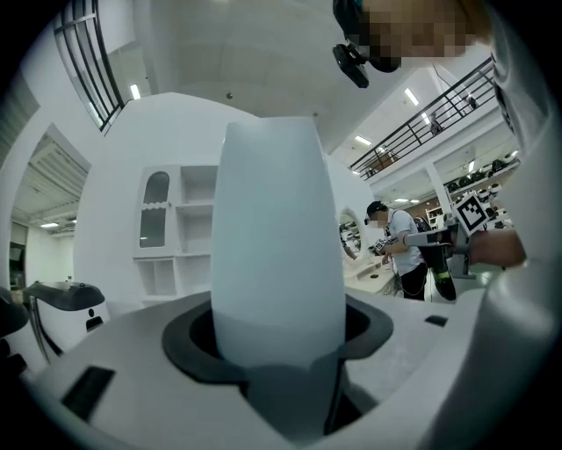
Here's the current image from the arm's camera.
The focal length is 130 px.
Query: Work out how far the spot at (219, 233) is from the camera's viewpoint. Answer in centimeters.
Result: 7.9 cm from the camera.
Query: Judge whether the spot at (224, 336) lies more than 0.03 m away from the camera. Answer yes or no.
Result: Yes.
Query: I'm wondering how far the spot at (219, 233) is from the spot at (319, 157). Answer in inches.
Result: About 3.5 in apart.
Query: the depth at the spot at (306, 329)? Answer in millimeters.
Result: Its depth is about 64 mm.
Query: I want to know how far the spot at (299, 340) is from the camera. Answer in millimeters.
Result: Estimated at 63 mm.
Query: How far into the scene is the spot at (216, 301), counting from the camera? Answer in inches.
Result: Around 2.7 in.
